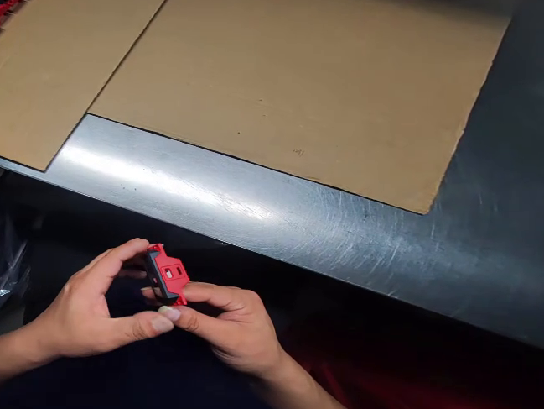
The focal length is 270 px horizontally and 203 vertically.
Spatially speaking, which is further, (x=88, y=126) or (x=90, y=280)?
(x=88, y=126)

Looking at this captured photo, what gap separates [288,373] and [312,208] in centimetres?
21.8

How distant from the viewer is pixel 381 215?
0.413 m

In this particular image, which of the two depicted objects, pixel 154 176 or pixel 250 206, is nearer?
pixel 154 176

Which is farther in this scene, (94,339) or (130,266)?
(130,266)

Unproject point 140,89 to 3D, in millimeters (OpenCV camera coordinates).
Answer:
(-139, -189, 306)

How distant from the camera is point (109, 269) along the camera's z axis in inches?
7.20

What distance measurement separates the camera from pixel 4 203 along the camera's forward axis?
0.331 metres

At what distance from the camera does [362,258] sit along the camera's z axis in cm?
38.9

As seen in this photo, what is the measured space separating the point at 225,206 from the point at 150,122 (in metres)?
0.158

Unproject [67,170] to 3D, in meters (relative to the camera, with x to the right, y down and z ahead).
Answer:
(-0.208, -0.058, 0.246)

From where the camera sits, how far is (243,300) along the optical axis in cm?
23.8

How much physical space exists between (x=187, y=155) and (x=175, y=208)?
0.085 meters

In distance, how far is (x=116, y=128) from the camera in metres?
0.282

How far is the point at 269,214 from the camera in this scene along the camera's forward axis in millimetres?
345

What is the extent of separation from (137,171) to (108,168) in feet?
0.113

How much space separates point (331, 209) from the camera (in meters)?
0.383

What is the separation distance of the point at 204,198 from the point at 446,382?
2.915ft

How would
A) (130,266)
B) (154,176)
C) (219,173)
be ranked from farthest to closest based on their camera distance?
1. (219,173)
2. (154,176)
3. (130,266)

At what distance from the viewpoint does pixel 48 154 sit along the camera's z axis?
0.773 ft

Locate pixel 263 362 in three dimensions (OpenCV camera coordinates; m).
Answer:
(-0.002, 0.164, 0.229)

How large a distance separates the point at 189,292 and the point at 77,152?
0.234m

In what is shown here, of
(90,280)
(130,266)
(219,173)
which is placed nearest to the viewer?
(90,280)
